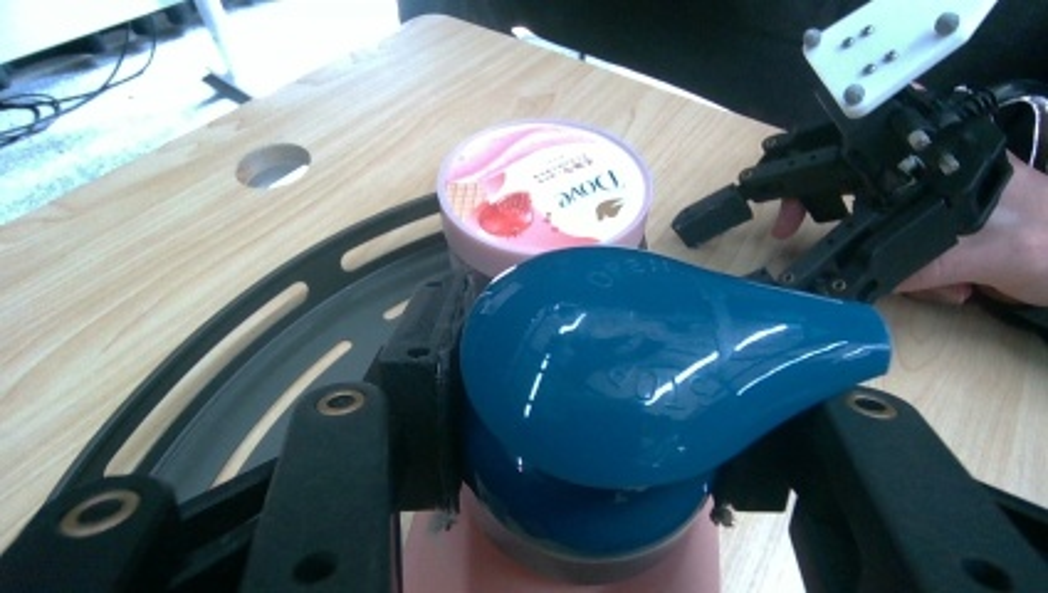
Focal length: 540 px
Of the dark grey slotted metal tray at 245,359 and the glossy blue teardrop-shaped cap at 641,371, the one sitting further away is the dark grey slotted metal tray.
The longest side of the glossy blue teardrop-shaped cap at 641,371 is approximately 46 mm.
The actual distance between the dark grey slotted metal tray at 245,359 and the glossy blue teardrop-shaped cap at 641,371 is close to 241 mm.
